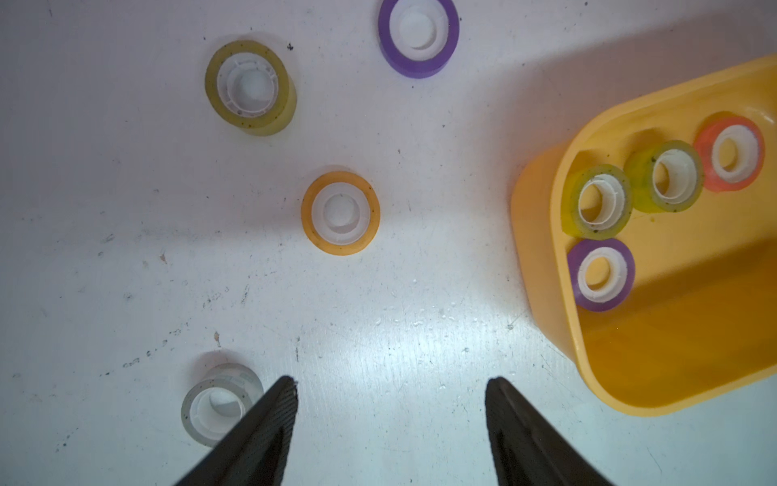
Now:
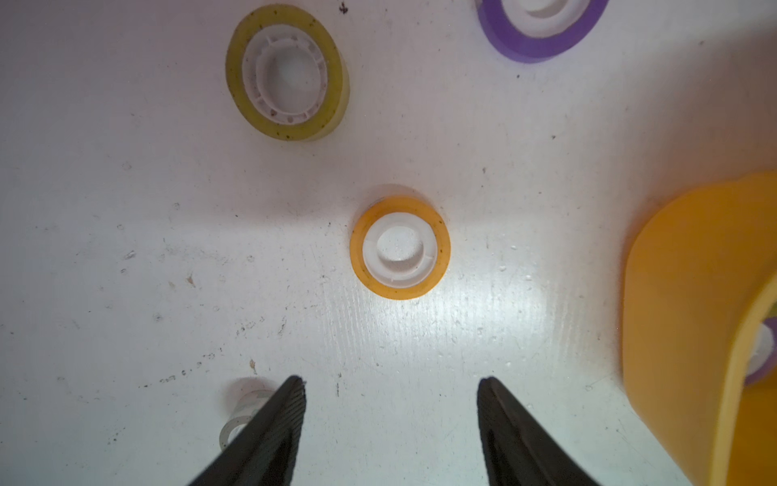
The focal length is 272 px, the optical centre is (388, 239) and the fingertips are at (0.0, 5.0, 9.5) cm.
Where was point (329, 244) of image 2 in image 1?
[285, 215]
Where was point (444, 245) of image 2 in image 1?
[374, 206]
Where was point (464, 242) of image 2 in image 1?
[391, 207]
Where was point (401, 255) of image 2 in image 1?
[342, 216]
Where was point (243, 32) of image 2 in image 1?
[218, 57]
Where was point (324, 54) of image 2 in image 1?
[276, 70]
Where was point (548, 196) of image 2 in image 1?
[448, 168]
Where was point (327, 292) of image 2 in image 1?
[284, 258]
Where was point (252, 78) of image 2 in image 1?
[224, 88]
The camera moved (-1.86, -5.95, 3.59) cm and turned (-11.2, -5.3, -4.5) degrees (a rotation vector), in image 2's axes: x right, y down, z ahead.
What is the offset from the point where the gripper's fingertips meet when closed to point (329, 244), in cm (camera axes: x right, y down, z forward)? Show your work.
Same point in image 1: (285, 215)
Lens distortion: small
Without the rotation = (285, 215) rotated by (11.2, 5.3, 4.5) degrees = (314, 154)
Shift in y = 154 − 244 = -90 px
Pixels from centre = 154 − 239 = -85 px
Depth = (focal length × move down − pixels from centre × move ahead) ÷ shift = (272 × (-5.95) − (-85) × 3.59) ÷ (-90) = (-1618.4 − (-305.15)) ÷ (-90) = -1313.25 ÷ (-90) = 14.6 cm
Right of the camera = (x − centre x) × depth ÷ focal length = (329 − 388) × 14.6 ÷ 272 = -3.2 cm
Down from the camera = (y − centre y) × depth ÷ focal length = (244 − 239) × 14.6 ÷ 272 = 0.3 cm
Offset = (right, down, depth) − fingertips = (-3.2, 0.3, 14.6) − (0.0, 5.0, 9.5) = (-3.2, -4.7, 5.1) cm
Would the fingertips close on that exact spot? no
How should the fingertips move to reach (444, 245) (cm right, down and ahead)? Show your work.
Same point in image 1: (374, 206)
Lens distortion: small
Without the rotation = (374, 206) rotated by (11.2, 5.3, 4.5) degrees = (404, 150)
Shift in y = 150 − 245 = -95 px
Pixels from centre = 150 − 239 = -89 px
Depth = (focal length × move down − pixels from centre × move ahead) ÷ shift = (272 × (-5.95) − (-89) × 3.59) ÷ (-95) = (-1618.4 − (-319.51)) ÷ (-95) = -1298.89 ÷ (-95) = 13.7 cm
Right of the camera = (x − centre x) × depth ÷ focal length = (444 − 388) × 13.7 ÷ 272 = 2.8 cm
Down from the camera = (y − centre y) × depth ÷ focal length = (245 − 239) × 13.7 ÷ 272 = 0.3 cm
Offset = (right, down, depth) − fingertips = (2.8, 0.3, 13.7) − (0.0, 5.0, 9.5) = (2.8, -4.7, 4.2) cm
Would the fingertips close on that exact spot? no
